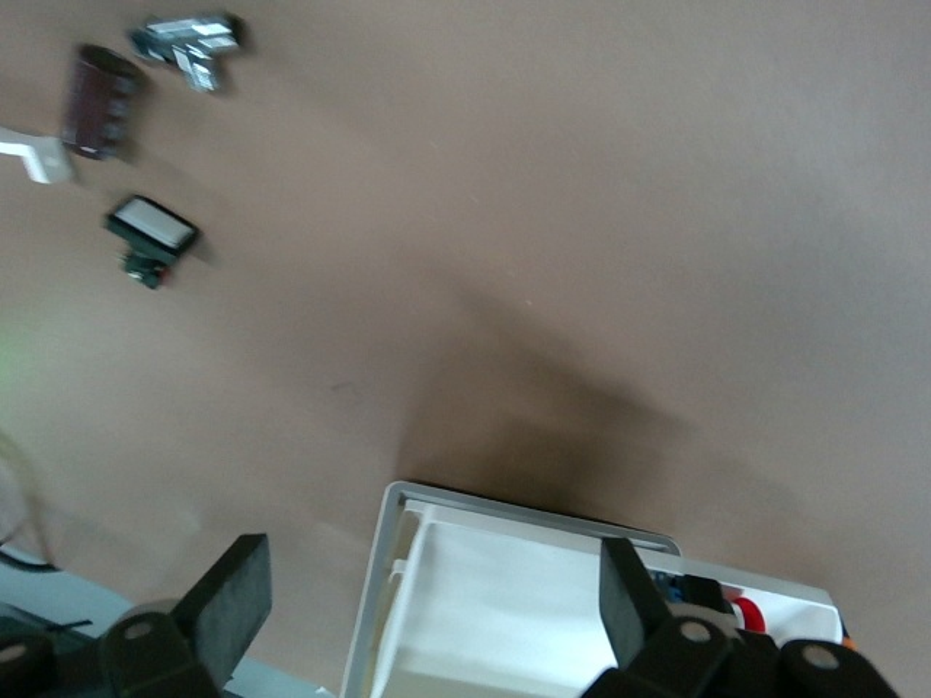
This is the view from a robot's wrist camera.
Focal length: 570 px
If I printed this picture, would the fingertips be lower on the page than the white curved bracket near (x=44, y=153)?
Yes

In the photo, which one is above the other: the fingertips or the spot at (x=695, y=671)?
The fingertips

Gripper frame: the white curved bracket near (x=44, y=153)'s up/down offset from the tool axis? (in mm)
175 up

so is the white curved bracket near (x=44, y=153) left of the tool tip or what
Yes

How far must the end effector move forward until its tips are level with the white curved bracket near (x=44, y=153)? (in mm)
216

